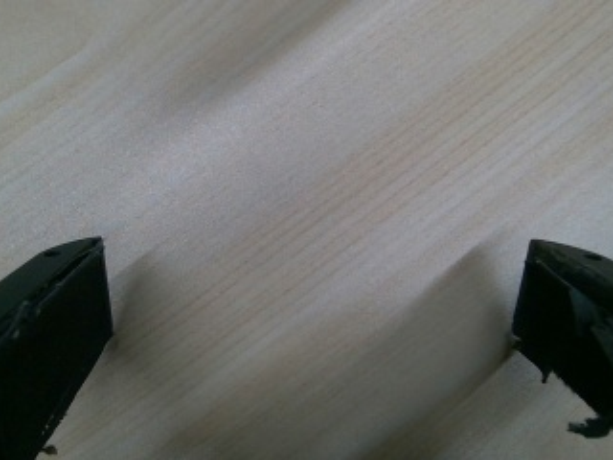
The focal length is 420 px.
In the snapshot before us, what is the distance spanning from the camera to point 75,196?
4.12 inches

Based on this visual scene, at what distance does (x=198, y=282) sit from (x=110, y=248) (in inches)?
0.98

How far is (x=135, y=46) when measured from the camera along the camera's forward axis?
11.0 centimetres

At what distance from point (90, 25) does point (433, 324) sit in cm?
12.1

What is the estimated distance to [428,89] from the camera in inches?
4.45

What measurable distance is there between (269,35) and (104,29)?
45 mm

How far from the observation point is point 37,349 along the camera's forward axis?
0.06 m

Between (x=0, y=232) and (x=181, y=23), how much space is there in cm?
7.4

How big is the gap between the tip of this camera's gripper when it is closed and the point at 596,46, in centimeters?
9.4

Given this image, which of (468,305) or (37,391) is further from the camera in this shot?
(468,305)

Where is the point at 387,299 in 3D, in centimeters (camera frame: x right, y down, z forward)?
(2.0, 1.8, 10.6)

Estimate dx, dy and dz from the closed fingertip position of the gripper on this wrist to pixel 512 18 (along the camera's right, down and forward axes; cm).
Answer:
(5.4, -6.4, 0.2)

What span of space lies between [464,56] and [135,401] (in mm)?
123

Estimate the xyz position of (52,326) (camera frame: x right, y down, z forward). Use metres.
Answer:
(-0.042, 0.016, 0.065)

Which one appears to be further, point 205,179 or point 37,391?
point 205,179

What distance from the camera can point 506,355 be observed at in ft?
0.35

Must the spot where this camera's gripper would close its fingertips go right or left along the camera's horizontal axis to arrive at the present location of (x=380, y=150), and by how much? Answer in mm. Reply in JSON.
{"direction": "right", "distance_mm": 18}

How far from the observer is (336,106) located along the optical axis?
111 millimetres

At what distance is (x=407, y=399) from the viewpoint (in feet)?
0.34

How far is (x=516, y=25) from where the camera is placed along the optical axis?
4.54 inches

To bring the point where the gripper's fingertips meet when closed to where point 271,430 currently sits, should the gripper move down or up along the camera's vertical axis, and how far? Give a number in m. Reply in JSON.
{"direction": "down", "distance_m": 0.041}

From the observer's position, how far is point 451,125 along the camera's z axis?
11.2 cm

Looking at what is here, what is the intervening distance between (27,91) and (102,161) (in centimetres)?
2.9

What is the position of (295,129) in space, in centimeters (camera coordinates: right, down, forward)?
(-0.3, -2.7, 11.0)

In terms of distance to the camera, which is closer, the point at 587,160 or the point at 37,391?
the point at 37,391
